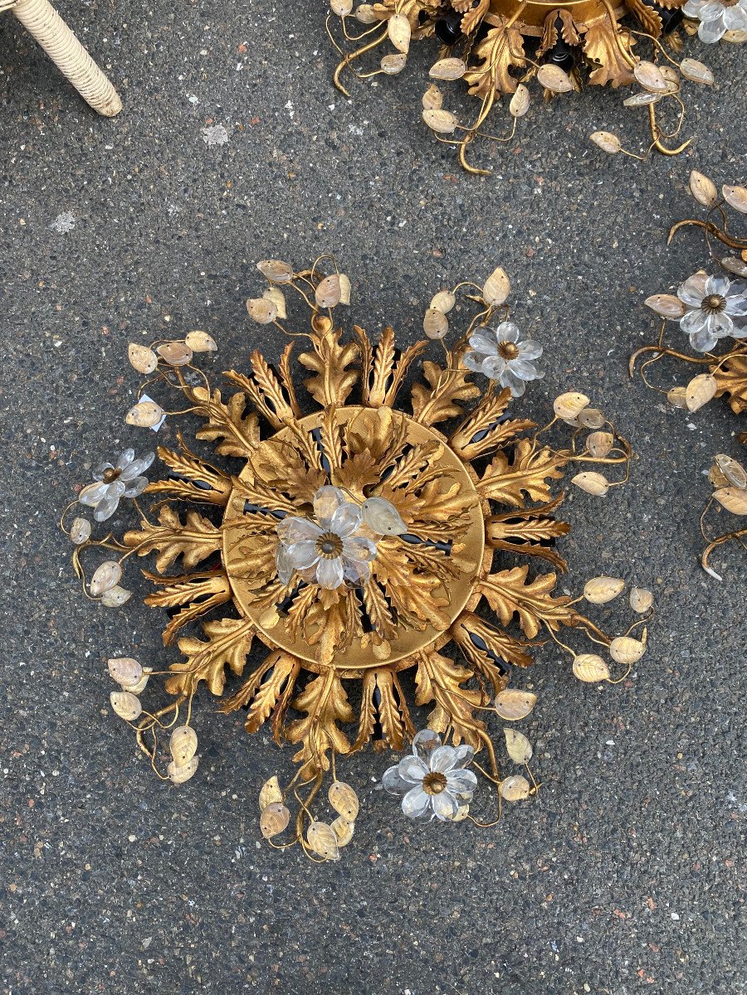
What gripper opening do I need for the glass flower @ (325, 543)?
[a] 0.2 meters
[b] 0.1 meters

[b]

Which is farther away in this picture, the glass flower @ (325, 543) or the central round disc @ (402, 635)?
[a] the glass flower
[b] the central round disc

[b]

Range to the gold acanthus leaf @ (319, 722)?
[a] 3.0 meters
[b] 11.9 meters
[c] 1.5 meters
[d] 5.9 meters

[c]

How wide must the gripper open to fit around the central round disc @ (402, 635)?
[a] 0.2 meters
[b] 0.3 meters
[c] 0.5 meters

[b]

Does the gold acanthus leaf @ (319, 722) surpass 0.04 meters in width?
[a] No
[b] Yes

[b]

